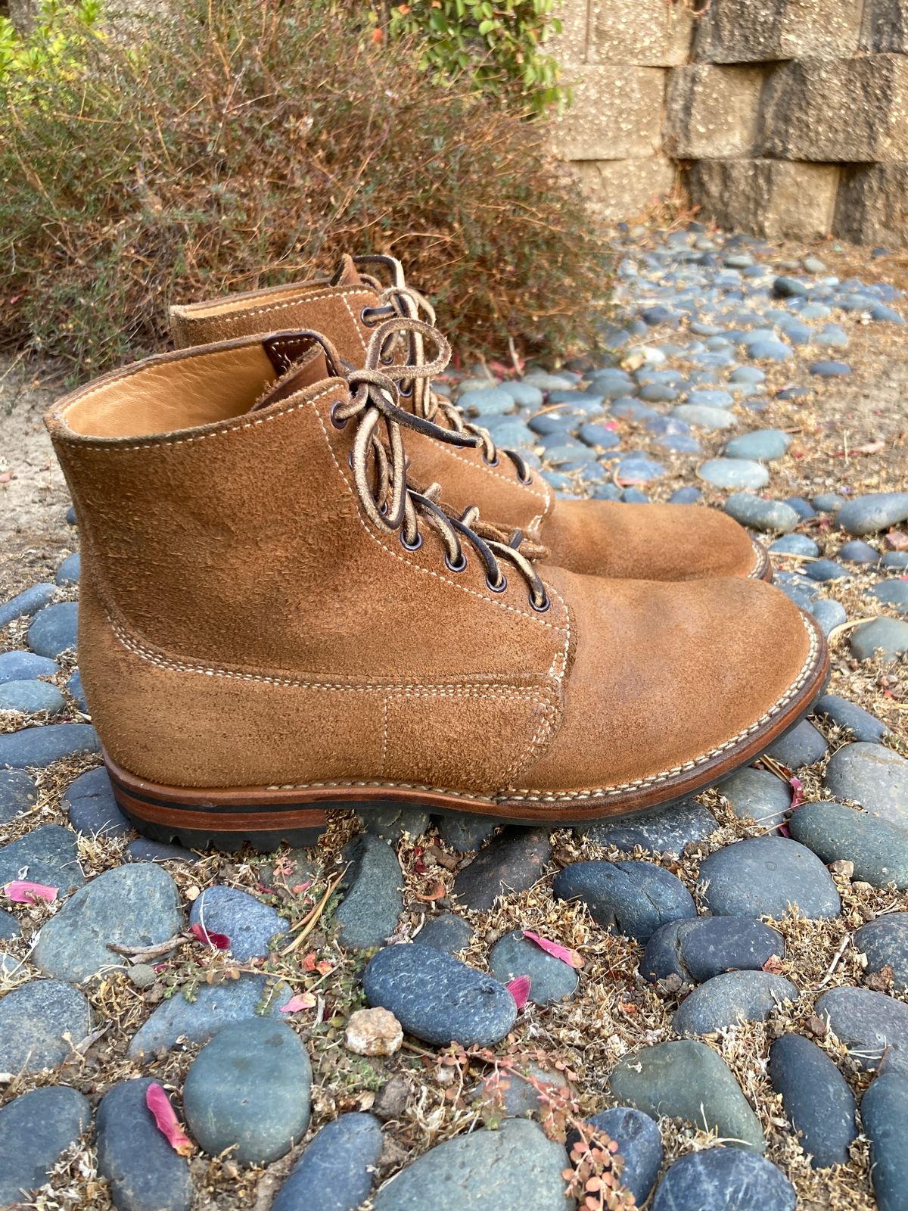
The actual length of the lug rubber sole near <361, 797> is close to 0.279 m.
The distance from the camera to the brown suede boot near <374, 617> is 0.530 m.
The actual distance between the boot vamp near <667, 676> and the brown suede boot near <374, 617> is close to 0.130 m.
